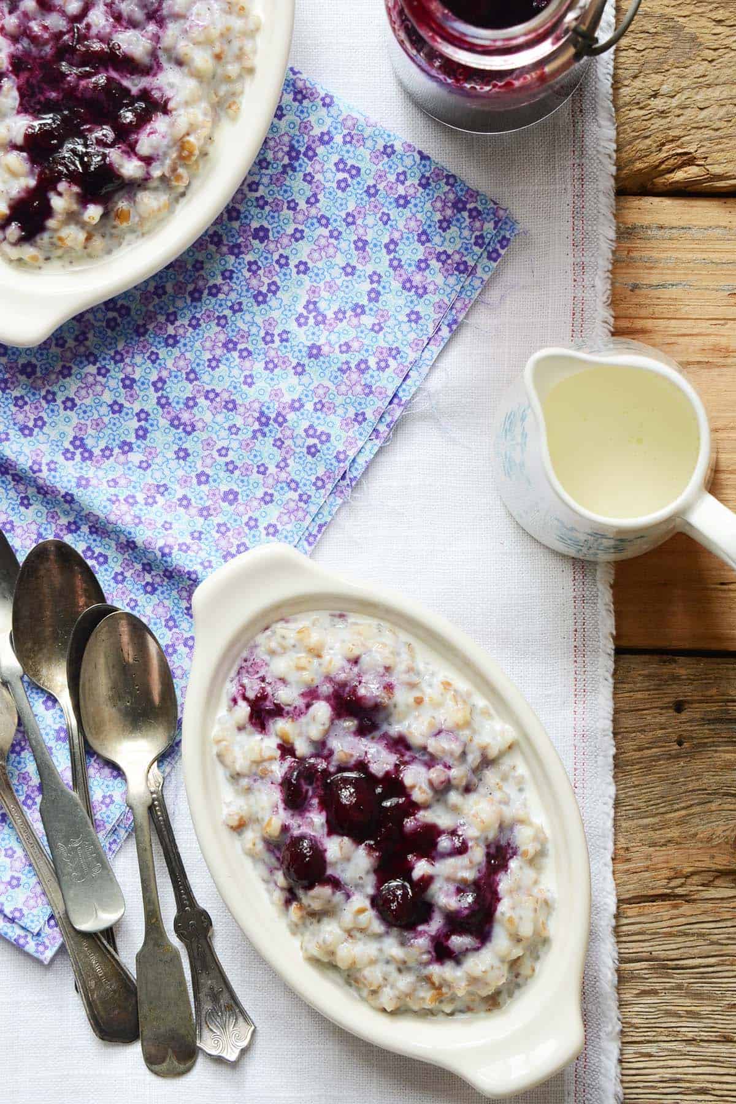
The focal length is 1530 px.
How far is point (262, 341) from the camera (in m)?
0.511
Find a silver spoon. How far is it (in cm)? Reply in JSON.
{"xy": [132, 749], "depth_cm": 49.7}
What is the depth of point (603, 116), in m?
0.509
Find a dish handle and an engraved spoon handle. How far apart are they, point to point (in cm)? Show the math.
Dish handle: at (249, 581), depth ≈ 46.6 cm
Engraved spoon handle: at (201, 953), depth ≈ 49.7 cm
Gap across the image ≈ 12.3 cm
Depth gap = 49.7 - 46.6 = 3.1 cm
Distance = √(gap across the image² + depth gap²) = √(12.3² + 3.1²) = 12.7 cm
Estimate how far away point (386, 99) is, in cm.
51.5
